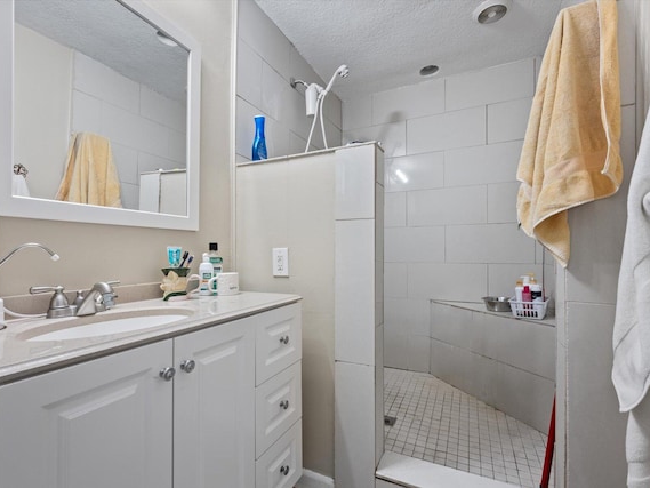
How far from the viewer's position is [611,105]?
0.86 metres

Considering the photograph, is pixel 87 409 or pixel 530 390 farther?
pixel 530 390

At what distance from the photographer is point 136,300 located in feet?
3.55

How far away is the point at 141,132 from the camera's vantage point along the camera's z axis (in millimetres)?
1146

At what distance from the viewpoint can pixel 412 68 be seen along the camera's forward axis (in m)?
2.33

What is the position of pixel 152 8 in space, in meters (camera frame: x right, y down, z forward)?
(-0.63, -0.85, 1.16)

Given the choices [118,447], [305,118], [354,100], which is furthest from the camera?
[354,100]

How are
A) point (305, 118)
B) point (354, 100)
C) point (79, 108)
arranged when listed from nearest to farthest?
point (79, 108)
point (305, 118)
point (354, 100)

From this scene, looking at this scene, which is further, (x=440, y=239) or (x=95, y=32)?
(x=440, y=239)

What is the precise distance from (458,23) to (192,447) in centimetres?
232

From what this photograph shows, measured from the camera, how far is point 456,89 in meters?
2.45

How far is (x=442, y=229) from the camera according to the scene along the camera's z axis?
2.49 metres

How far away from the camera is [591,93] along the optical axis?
3.15 feet

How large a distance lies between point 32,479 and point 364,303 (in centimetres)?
99

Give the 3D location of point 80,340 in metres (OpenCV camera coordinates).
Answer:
(-0.45, 0.18, 0.59)

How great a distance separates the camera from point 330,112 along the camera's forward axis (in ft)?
8.58

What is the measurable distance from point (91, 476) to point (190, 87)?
1299 mm

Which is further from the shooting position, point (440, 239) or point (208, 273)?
point (440, 239)

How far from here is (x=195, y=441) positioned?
749 mm

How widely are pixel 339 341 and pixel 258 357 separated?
1.38ft

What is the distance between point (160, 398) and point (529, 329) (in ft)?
6.31

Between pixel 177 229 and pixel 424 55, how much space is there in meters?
1.97

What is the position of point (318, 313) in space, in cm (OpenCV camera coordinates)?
(-3, 30, 137)
